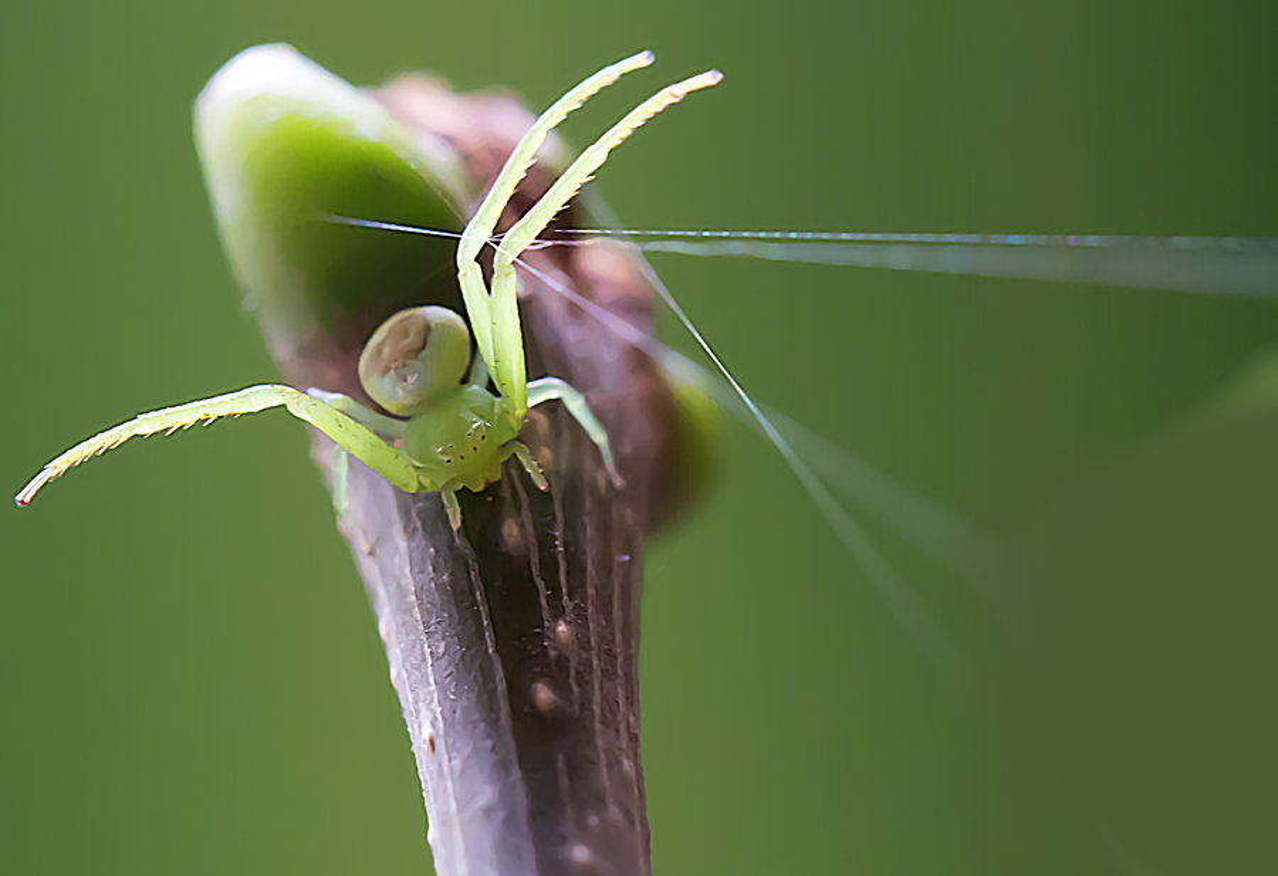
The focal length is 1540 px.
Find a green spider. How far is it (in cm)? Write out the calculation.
Pixel: (442, 347)
Edges: (16, 500), (720, 74)
Span in the image = sqrt((720 - 16)^2 + (500 - 74)^2) = 823 px
Real span ≈ 1.4 cm
Distance = focal length * real span / span in the image = 1540 * 1.4 / 823 = 2.6 cm
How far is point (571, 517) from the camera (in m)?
0.027
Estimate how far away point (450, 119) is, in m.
0.029
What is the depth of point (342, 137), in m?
0.027
